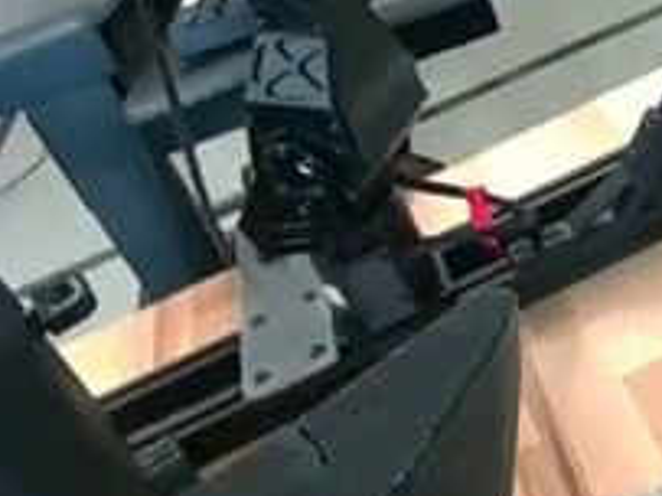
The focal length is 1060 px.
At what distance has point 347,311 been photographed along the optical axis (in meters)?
0.566

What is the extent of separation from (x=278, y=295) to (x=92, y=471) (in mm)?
213

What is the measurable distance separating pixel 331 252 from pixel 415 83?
0.092 metres

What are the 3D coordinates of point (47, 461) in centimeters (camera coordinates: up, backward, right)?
(-7.1, -40.1, -9.1)

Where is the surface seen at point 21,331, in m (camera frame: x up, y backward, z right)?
(-0.027, -0.409, -0.103)

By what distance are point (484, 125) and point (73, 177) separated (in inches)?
66.69

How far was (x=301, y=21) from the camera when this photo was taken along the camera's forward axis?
1.536ft

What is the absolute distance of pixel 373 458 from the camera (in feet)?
0.238

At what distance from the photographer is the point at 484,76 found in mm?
2722

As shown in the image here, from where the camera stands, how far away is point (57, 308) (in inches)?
17.60

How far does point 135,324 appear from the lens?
2.301ft

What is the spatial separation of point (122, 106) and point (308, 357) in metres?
0.394

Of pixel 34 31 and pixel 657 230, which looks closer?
pixel 657 230

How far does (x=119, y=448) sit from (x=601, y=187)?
0.266 meters

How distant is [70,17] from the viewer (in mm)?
853

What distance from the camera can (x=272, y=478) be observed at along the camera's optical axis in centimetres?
7.1

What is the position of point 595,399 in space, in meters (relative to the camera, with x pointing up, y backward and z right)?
(-0.069, -0.471, 0.118)

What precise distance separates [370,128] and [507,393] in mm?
399

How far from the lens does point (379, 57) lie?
1.617 feet

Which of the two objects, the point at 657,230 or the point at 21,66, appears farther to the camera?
the point at 21,66
